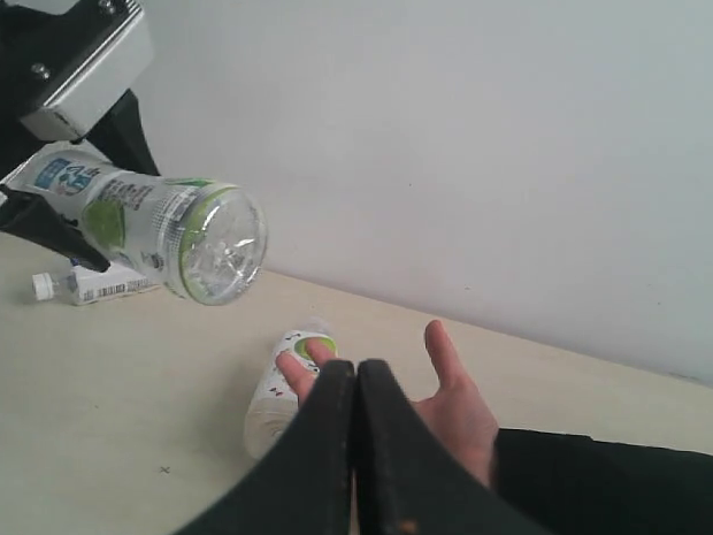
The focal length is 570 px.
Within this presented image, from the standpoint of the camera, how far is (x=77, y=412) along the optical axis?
19.92 inches

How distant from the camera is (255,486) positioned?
0.239 feet

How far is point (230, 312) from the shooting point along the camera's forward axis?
69.2cm

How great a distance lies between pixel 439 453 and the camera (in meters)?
0.08

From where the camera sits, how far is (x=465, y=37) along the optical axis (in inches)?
23.69

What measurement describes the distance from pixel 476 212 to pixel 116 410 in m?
0.43

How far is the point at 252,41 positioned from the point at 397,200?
26.8 cm

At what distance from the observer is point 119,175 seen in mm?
248

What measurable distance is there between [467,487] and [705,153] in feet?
1.98

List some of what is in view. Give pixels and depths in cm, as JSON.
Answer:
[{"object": "grey-white block", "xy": [91, 62], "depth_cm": 21.3}]

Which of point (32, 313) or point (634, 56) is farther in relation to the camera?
point (32, 313)

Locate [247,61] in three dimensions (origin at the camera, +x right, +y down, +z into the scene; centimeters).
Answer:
(-13.8, -26.1, 71.1)

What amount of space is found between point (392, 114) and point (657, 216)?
30.8 centimetres

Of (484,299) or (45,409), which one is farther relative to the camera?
(484,299)

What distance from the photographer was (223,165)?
0.79 metres

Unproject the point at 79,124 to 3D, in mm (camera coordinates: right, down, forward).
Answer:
(-107, -55, 219)

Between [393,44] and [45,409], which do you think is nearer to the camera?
[45,409]

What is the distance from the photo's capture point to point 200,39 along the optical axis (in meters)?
0.72
